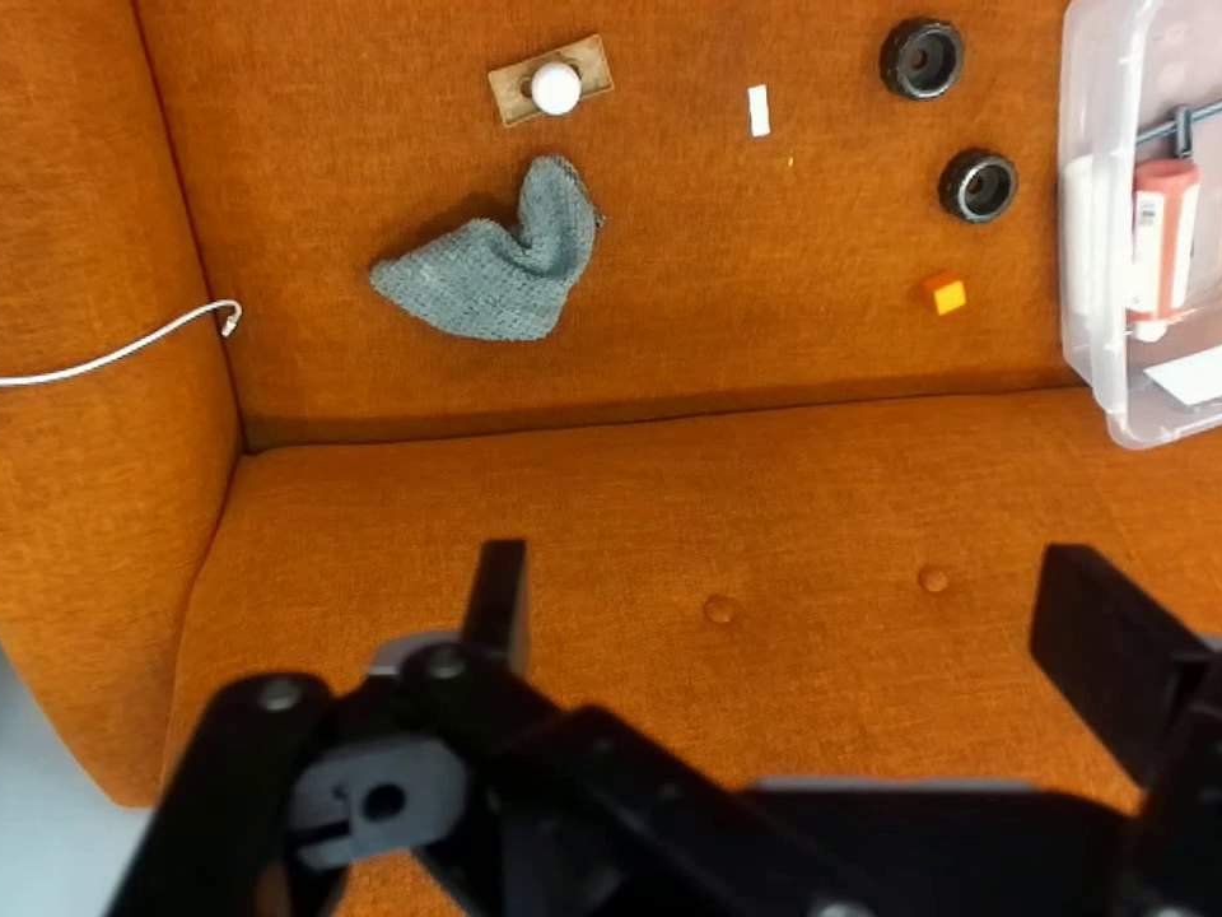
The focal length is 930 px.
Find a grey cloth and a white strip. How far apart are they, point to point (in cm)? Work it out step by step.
Grey cloth: pixel (513, 261), depth ~ 72.7 cm
White strip: pixel (758, 111), depth ~ 76.0 cm
Difference across the image ~ 23.4 cm
Depth difference = 76.0 - 72.7 = 3.3 cm
Straight-line distance = sqrt(difference across the image**2 + depth difference**2) = sqrt(23.4**2 + 3.3**2) = 23.6 cm
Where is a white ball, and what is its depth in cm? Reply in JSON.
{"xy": [555, 88], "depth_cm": 70.7}
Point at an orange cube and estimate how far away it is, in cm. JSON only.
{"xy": [948, 294], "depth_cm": 85.8}
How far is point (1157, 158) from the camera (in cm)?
82.7
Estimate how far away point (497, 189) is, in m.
0.754
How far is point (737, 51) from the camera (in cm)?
73.6
